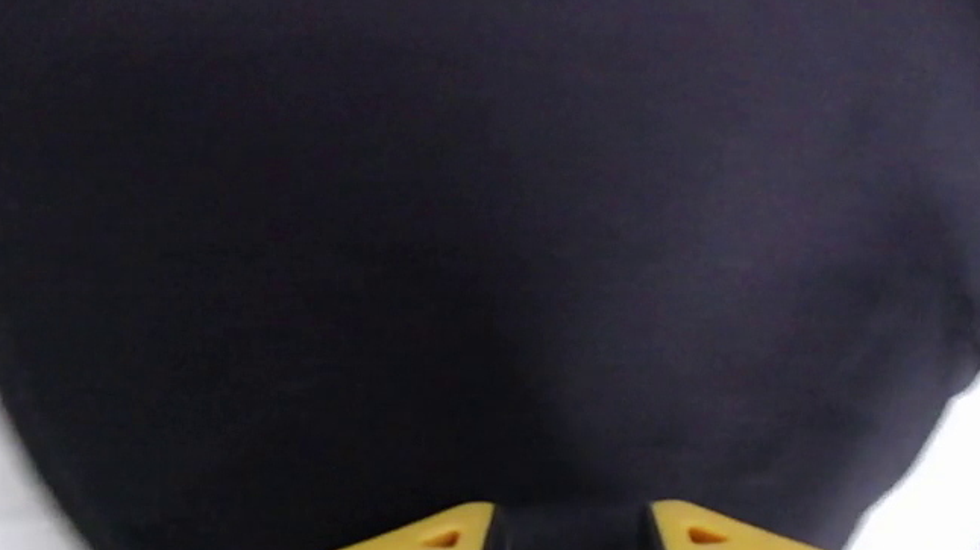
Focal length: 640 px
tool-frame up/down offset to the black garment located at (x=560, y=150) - 5.1 centimeters up
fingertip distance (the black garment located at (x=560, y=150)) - 6.0 centimeters
